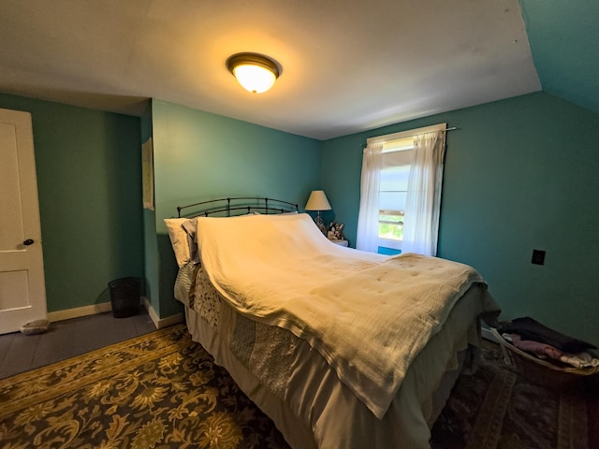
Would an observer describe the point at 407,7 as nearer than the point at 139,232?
Yes

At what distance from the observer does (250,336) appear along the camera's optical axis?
1.34 meters

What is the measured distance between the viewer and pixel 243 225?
2389 mm

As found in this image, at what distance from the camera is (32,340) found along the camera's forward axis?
223 centimetres

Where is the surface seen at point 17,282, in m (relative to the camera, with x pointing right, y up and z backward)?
(-2.79, -0.58, -2.31)

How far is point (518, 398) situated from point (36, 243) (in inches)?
172

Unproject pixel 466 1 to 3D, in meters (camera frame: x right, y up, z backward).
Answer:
(0.83, 1.11, -1.16)

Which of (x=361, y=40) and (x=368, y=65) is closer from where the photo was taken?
(x=361, y=40)

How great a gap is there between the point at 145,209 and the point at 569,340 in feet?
13.7

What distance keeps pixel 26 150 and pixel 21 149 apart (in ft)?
0.12

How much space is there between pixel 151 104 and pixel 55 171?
4.31ft

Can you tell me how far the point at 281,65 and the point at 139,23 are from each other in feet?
2.88

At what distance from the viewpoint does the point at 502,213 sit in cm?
230

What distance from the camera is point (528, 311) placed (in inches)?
85.8

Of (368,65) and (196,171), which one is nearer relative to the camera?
(368,65)

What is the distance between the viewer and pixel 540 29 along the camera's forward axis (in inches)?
50.5

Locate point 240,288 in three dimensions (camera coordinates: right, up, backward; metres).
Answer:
(-0.38, -0.41, -1.49)

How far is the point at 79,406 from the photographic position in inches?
60.4

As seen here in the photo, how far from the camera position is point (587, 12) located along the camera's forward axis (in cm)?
105

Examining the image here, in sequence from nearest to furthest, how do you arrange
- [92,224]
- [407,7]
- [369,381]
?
1. [369,381]
2. [407,7]
3. [92,224]

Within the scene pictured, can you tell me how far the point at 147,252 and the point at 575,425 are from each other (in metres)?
3.94

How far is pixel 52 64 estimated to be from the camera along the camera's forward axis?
1.74m

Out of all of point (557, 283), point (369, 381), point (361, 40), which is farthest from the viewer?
point (557, 283)
